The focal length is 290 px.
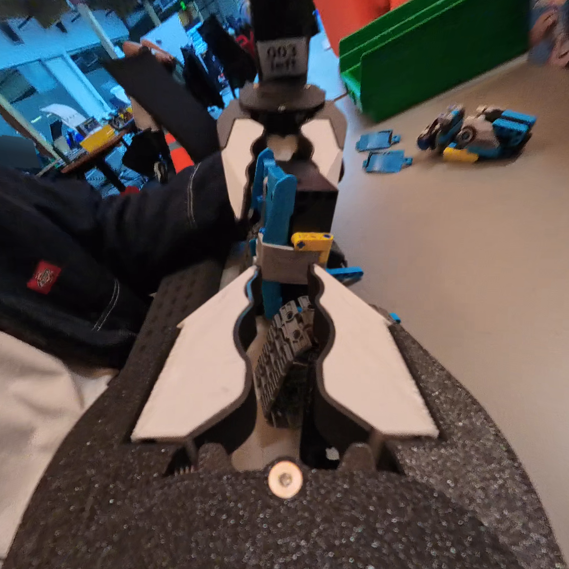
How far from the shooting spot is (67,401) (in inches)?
12.43

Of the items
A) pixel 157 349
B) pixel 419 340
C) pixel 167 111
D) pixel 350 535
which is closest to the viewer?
pixel 350 535

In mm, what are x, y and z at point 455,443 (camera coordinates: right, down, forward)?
(37, 34, 59)

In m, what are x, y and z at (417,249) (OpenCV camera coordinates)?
(0.128, -0.033, 0.274)

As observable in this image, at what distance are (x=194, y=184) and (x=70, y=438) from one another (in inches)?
14.16

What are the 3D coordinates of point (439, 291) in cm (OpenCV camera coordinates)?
(12.8, 0.6, 23.3)

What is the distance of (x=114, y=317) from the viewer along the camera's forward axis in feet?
1.268

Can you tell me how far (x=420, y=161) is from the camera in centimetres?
36.8

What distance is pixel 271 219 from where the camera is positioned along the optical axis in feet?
0.501

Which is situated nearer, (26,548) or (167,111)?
(26,548)

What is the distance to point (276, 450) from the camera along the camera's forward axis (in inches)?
7.92

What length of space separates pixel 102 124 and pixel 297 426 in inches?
164.42

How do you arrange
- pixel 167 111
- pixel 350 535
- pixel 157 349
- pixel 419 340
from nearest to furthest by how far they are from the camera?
1. pixel 350 535
2. pixel 157 349
3. pixel 419 340
4. pixel 167 111

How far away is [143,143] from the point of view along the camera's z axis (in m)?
3.170

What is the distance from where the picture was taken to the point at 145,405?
6.8 cm

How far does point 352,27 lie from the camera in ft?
2.093

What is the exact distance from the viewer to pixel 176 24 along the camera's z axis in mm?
5013

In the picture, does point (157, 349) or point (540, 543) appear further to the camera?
point (157, 349)

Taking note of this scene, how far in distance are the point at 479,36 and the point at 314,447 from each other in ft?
1.902

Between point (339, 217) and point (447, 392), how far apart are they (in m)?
0.318

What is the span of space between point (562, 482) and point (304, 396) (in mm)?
134

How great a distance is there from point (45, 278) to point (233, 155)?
0.909ft
